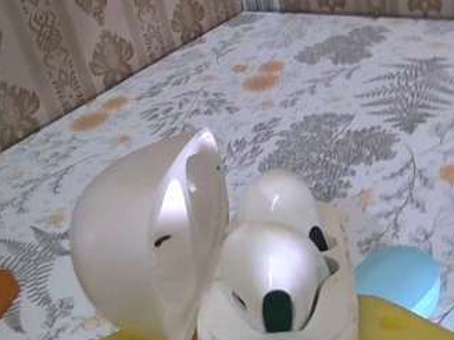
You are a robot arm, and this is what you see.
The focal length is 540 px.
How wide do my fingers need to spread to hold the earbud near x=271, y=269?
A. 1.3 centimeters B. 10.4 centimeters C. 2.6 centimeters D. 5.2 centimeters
A
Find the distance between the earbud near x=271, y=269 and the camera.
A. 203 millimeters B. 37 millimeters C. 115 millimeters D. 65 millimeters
D
